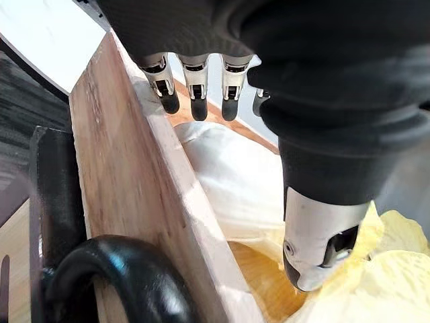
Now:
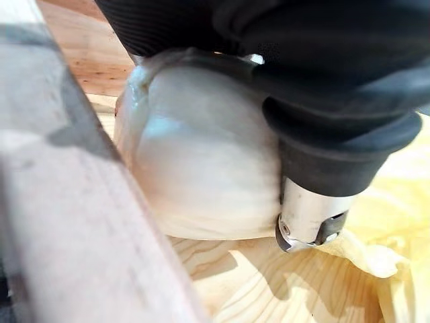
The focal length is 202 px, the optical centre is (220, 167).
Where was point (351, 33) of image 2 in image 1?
on the gripper
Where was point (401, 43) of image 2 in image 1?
on the gripper
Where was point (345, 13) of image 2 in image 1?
on the gripper
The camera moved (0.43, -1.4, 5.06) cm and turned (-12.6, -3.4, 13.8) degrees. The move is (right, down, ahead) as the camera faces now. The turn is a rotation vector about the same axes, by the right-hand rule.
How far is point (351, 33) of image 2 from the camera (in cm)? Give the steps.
In image 1: it moves with the camera, so can't triangulate
Estimated depth ≈ 3.9 cm
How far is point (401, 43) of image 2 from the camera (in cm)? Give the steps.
In image 1: it moves with the camera, so can't triangulate
Estimated depth ≈ 3.9 cm
